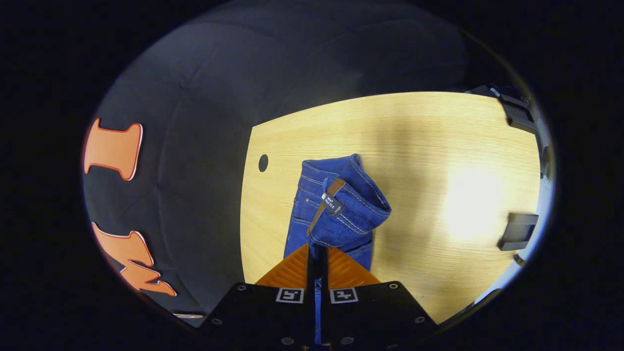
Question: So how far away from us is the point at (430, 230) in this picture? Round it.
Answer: The range from the camera to the point at (430, 230) is 6 inches.

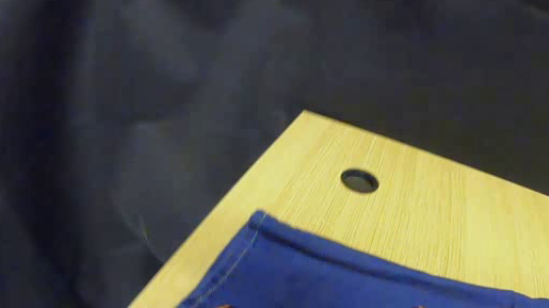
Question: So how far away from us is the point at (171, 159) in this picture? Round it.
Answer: The range from the camera to the point at (171, 159) is 26 inches.

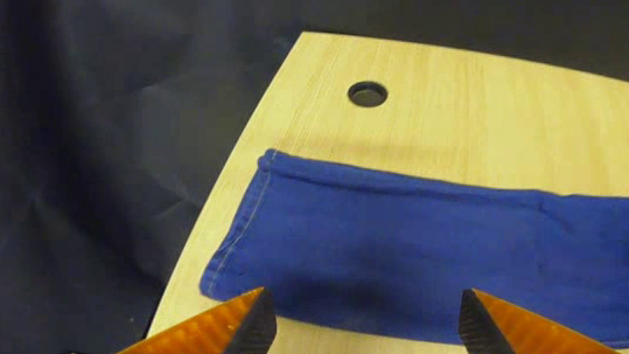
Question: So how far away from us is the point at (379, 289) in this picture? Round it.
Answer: The range from the camera to the point at (379, 289) is 13 inches.

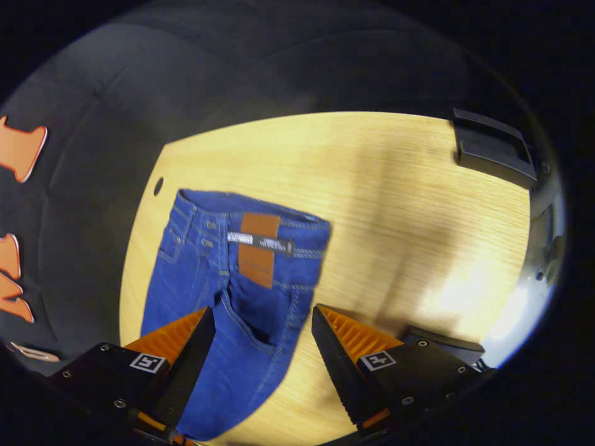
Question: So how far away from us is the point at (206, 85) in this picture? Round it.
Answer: The range from the camera to the point at (206, 85) is 16 inches.

